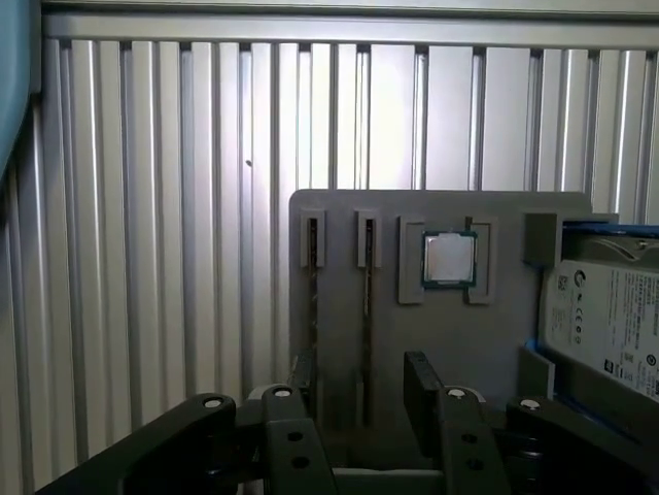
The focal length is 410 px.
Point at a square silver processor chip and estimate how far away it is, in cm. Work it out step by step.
Pixel: (449, 252)
Edges: (449, 232), (449, 287)
Apparent size = 287 − 232 = 55 px
True size ≈ 3.6 cm
Depth = focal length × true size ÷ apparent size = 410 × 3.6 ÷ 55 = 26.8 cm
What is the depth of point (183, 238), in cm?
28.0
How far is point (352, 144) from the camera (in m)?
0.28
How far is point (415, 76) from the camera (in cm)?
27.4
